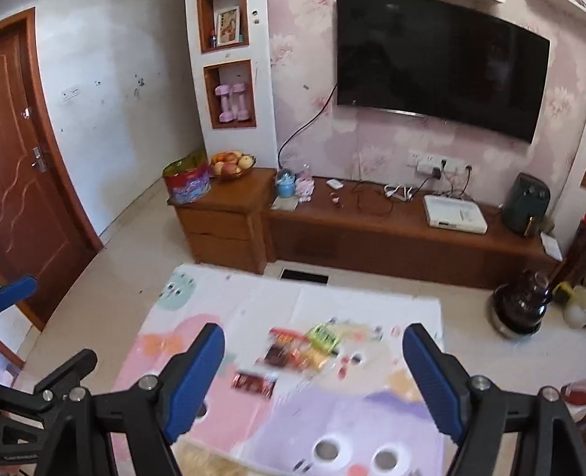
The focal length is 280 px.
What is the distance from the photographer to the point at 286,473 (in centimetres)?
31.6

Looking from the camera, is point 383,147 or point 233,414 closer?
point 233,414

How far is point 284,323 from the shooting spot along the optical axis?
54.9 centimetres

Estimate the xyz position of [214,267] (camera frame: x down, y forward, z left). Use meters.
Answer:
(0.175, 1.615, 0.482)

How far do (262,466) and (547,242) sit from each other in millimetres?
1701

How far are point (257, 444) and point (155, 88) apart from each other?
2.787 meters

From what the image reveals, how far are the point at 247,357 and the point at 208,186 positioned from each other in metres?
1.063

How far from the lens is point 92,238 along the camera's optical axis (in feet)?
5.787

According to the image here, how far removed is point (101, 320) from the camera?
1.335 meters

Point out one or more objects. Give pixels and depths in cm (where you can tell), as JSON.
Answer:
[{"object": "dark jar", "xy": [522, 303], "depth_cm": 95.5}, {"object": "low wooden TV cabinet", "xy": [402, 236], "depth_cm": 122.8}, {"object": "wooden door", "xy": [5, 160]}, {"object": "dark red packet", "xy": [253, 384], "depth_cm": 45.0}, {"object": "cartoon-print cloth", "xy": [357, 414], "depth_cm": 38.8}]

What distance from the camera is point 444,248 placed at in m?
1.193

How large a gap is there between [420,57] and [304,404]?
1.376 meters

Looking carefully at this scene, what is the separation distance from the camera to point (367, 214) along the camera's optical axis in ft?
4.272

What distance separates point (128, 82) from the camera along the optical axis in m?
1.761

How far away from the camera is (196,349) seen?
0.309 ft

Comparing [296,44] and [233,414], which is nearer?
[233,414]

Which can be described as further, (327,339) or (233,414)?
(327,339)

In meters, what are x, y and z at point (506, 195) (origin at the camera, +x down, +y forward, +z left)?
(-0.280, 1.254, -1.272)
